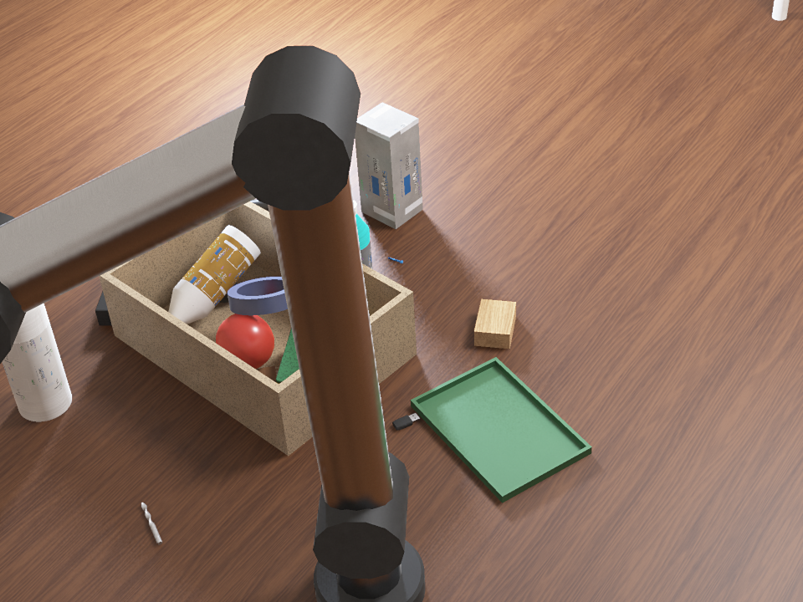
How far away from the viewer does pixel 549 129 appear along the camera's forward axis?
7.643 ft

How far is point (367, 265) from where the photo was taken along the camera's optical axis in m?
1.967

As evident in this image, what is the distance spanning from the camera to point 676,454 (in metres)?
1.732

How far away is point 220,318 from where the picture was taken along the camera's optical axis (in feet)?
6.498

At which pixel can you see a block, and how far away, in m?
(495, 323), 1.903 m

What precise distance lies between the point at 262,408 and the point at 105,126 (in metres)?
0.889

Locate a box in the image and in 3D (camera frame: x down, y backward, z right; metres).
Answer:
[389, 165], at (-0.214, -2.050, -0.019)

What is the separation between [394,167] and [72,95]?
0.783m

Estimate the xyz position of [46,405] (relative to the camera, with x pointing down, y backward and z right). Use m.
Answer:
(0.147, -1.822, -0.496)

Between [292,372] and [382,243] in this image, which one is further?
[382,243]

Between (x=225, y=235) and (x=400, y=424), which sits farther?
(x=225, y=235)

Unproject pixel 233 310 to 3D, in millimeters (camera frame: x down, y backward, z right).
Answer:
(14, -1837, -236)

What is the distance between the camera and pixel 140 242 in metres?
1.141

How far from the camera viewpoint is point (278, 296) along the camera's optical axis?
181.6 centimetres

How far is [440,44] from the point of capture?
101.32 inches

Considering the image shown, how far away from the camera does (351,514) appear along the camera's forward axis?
1.429 meters

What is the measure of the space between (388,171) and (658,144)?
522 millimetres

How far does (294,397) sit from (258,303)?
16.6 cm

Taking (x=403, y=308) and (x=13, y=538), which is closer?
(x=13, y=538)
